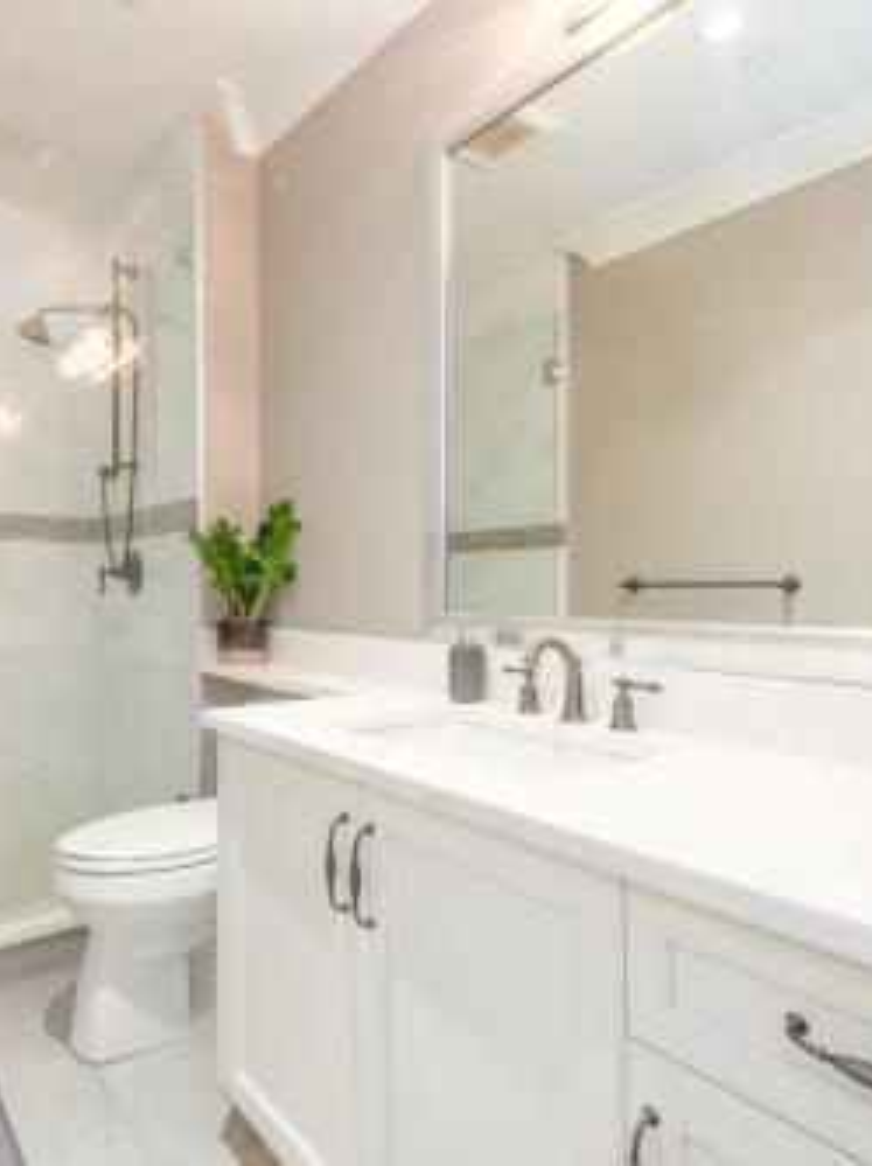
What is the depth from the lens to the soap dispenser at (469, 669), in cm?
160.7
